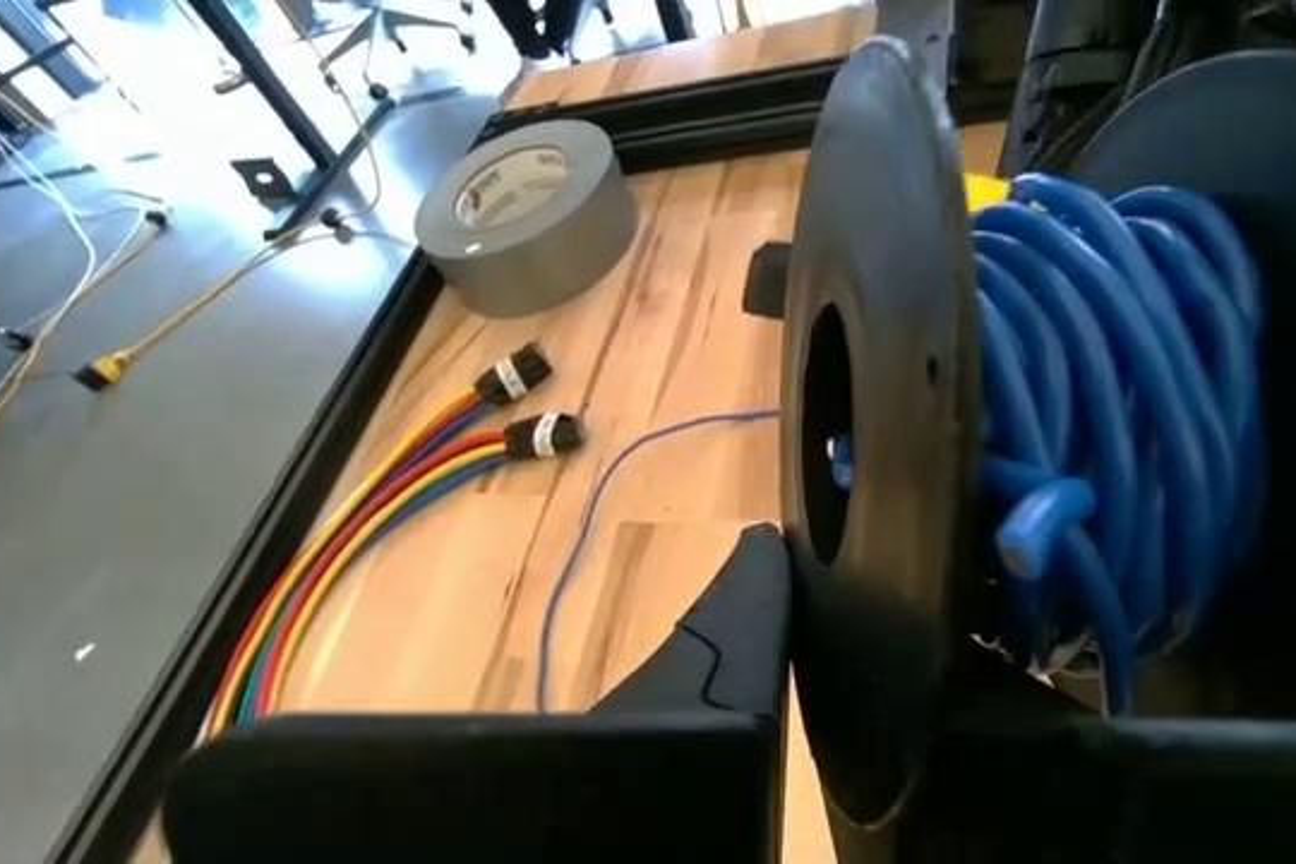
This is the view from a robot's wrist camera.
> If two balls were rolled at equal speed straight from the camera, one to the black round plastic spool at [879, 385] and one to the tape roll at [529, 214], which object would be hit first, the black round plastic spool at [879, 385] or the tape roll at [529, 214]?
the black round plastic spool
> If the black round plastic spool at [879, 385] and the tape roll at [529, 214] traded places in a tray, with the black round plastic spool at [879, 385] moving to where the tape roll at [529, 214] is, which way in the image would the black round plastic spool at [879, 385] move, right or left?
left
> If a flash went off at the camera, which object would its light reach last, the tape roll at [529, 214] or the black round plastic spool at [879, 385]?
the tape roll
> Which way would a fan aimed from the black round plastic spool at [879, 385] at the tape roll at [529, 214] push the air, right or left as seen by the camera?
left
> Which of the black round plastic spool at [879, 385] or the tape roll at [529, 214] survives longer if the picture is cropped upward from its bottom?
the tape roll
